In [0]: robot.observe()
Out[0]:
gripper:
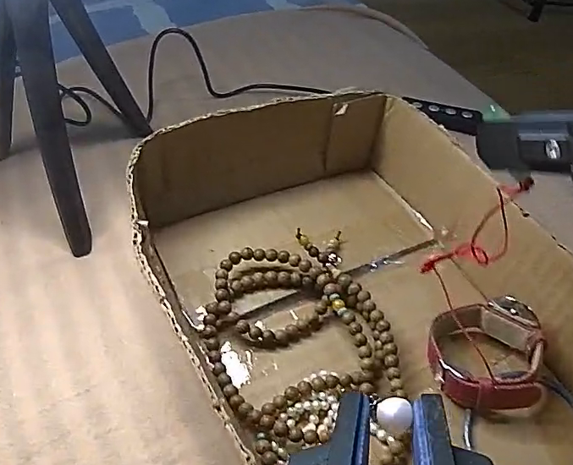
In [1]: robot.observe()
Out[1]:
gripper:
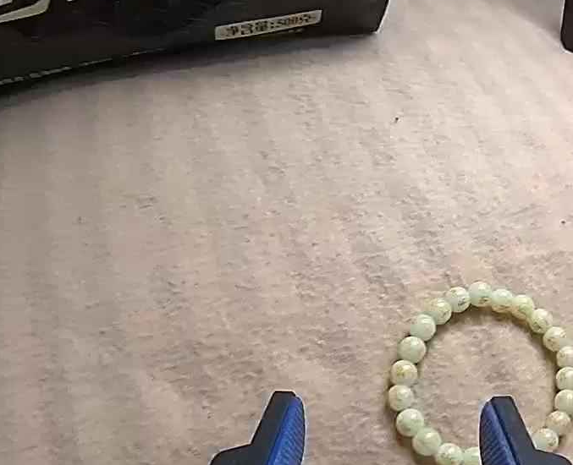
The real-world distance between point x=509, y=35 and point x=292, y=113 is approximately 134 mm.
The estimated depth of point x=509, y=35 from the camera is 243 mm.
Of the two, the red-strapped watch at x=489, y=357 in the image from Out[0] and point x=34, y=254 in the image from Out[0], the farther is point x=34, y=254 in the image from Out[0].
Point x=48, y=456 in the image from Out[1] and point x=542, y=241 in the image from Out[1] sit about 176 mm from each other.
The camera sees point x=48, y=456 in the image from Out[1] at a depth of 128 mm.
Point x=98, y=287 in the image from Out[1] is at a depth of 158 mm.
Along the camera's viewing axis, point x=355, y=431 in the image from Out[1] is 134 mm out.
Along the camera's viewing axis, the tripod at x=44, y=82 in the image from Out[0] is 261 mm out.
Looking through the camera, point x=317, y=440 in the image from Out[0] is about 213 mm away.
